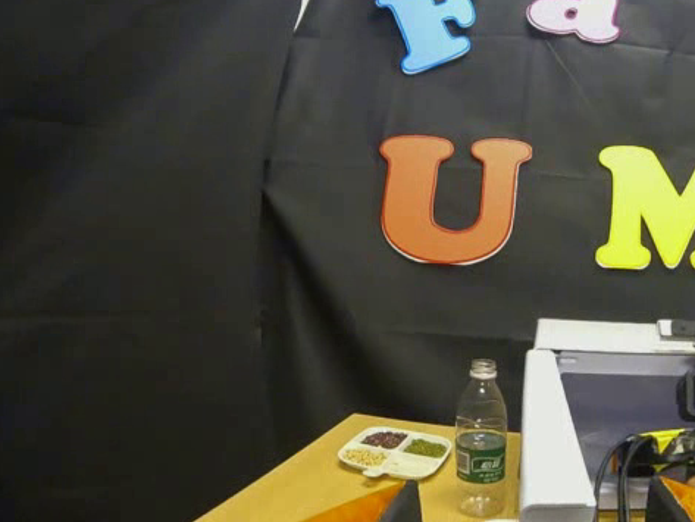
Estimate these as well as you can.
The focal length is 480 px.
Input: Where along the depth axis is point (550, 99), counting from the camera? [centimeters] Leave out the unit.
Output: 92.1
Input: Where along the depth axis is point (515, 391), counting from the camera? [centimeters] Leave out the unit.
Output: 86.3
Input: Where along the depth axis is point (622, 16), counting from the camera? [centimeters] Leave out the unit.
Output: 87.5
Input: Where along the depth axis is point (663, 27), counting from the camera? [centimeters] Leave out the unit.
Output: 83.2
